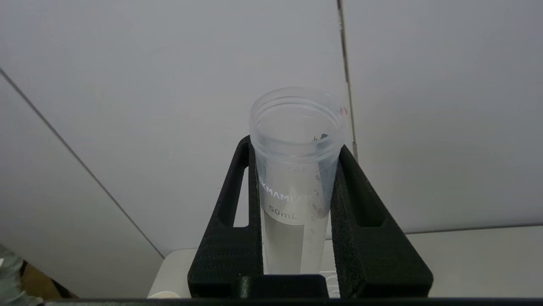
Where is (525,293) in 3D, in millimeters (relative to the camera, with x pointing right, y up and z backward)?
(327, -181, -347)

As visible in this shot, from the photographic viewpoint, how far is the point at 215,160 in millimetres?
405

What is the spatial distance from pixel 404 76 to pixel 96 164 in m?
0.462

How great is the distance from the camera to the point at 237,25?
0.919 feet

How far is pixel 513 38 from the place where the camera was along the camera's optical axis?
266mm

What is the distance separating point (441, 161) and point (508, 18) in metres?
0.177

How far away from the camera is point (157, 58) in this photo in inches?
12.31

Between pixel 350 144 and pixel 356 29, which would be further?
pixel 350 144

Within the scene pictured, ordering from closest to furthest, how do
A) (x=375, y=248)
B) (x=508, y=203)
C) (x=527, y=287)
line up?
(x=375, y=248) < (x=527, y=287) < (x=508, y=203)

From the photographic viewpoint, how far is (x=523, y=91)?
0.294 metres

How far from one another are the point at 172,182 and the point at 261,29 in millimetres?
285

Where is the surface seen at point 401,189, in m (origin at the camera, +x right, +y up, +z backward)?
(0.197, -0.058, -0.406)

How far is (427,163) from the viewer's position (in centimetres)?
37.1

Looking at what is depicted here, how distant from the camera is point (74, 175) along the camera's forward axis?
46.3 centimetres

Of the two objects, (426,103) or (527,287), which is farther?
(527,287)

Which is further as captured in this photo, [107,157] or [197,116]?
[107,157]

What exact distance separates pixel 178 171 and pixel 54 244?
469 millimetres

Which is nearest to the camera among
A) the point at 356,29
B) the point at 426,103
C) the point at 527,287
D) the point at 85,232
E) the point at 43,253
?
the point at 356,29

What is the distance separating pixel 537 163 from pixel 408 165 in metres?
0.157

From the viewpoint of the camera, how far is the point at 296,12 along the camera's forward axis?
268mm

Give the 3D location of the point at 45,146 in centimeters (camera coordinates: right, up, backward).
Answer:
(-35.1, 0.6, -42.6)

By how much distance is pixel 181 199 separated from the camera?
470 mm

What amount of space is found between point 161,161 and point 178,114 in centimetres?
9.7
